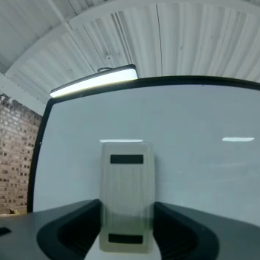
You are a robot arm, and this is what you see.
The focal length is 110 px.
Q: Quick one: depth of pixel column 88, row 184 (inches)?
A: Around 4.8 inches.
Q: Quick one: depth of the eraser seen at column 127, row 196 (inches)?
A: Around 3.4 inches.
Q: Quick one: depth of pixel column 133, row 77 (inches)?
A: Around 42.8 inches.
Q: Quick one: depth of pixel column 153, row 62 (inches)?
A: Around 53.6 inches.
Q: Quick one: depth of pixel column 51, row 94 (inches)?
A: Around 51.6 inches.
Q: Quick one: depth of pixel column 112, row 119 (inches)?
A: Around 5.9 inches.
